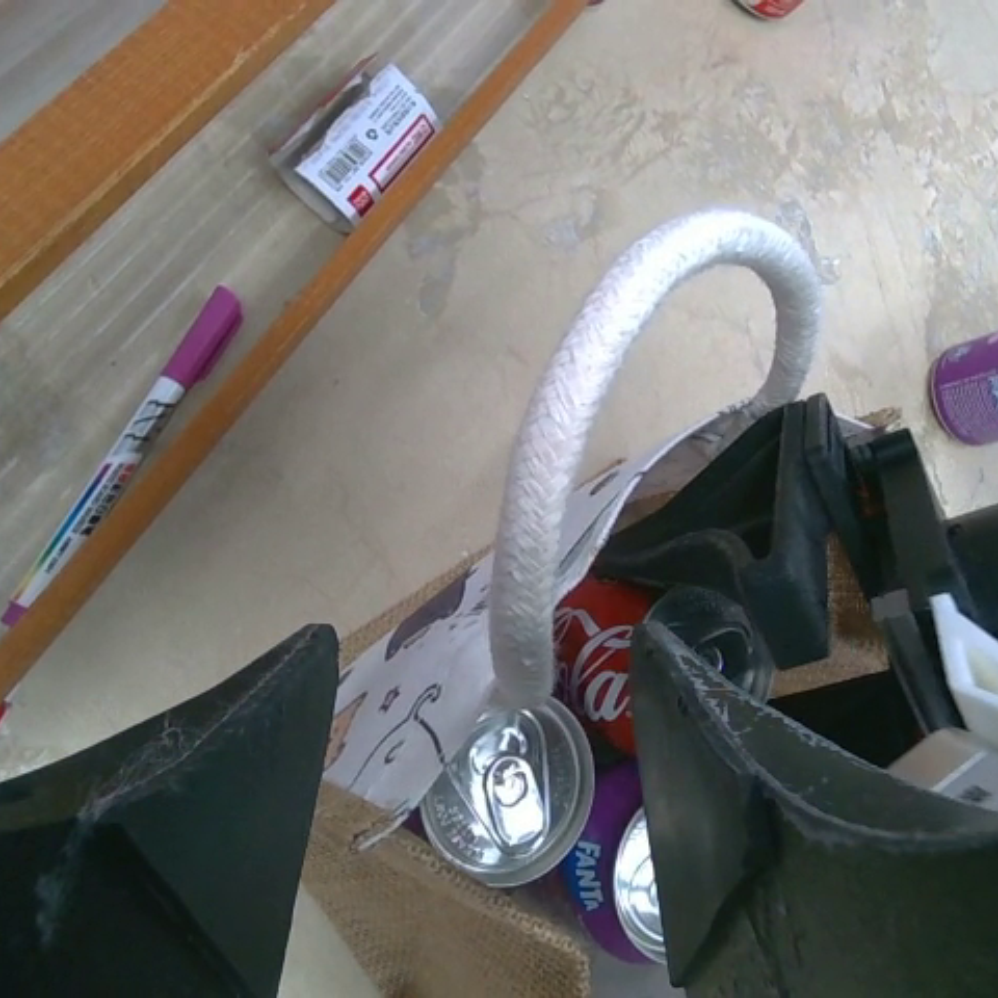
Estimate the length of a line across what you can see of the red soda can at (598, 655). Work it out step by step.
Physical size ≈ 4.6 cm
Endpoints: (589, 727), (608, 583)
Size in the image = √((608 − 589)² + (727 − 583)²) = 145 px
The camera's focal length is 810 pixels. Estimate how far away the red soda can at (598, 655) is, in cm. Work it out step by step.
Depth = focal length × physical size ÷ size in the image = 810 × 4.6 ÷ 145 = 25.7 cm
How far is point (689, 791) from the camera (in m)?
0.098
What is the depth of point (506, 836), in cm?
22.1
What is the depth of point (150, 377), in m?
0.304
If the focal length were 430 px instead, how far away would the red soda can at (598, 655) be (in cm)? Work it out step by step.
Depth = focal length × physical size ÷ size in the image = 430 × 4.6 ÷ 145 = 13.6 cm
